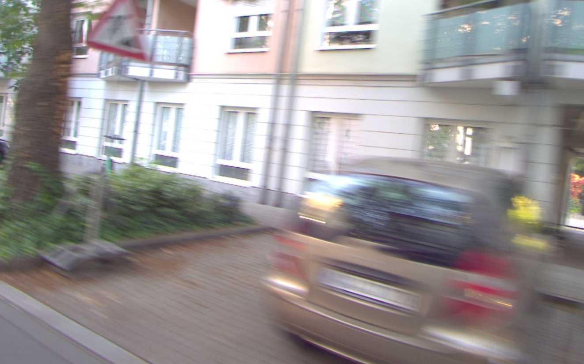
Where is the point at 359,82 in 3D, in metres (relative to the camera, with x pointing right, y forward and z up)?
(1.51, 9.56, 2.14)

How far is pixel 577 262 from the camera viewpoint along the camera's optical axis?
7792 mm

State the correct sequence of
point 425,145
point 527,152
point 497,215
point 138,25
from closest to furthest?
point 497,215 < point 138,25 < point 527,152 < point 425,145

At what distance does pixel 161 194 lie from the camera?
7.17 m

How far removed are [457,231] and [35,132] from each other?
4.77 meters

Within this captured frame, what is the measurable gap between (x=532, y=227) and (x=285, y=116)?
7.83 metres

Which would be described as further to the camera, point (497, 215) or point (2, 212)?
point (2, 212)

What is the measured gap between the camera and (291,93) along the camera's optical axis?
1055cm

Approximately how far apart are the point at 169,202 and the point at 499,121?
19.7 ft

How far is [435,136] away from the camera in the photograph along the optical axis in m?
8.77

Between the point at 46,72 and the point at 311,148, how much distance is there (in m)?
6.29

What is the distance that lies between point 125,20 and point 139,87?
10114mm

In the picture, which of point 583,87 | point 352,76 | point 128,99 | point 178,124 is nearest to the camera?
point 583,87

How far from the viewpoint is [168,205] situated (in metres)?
7.08

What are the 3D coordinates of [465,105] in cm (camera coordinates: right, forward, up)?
(336, 819, 143)

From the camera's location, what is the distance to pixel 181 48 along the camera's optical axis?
12719mm

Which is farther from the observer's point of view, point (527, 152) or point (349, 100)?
point (349, 100)

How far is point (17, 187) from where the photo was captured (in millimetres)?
5204

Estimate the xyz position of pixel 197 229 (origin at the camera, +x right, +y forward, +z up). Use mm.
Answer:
(-1470, 7032, -721)

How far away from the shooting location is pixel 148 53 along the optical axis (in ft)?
16.2

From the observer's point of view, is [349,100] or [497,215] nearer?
[497,215]

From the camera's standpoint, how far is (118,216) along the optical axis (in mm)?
6159

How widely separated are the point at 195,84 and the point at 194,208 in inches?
256
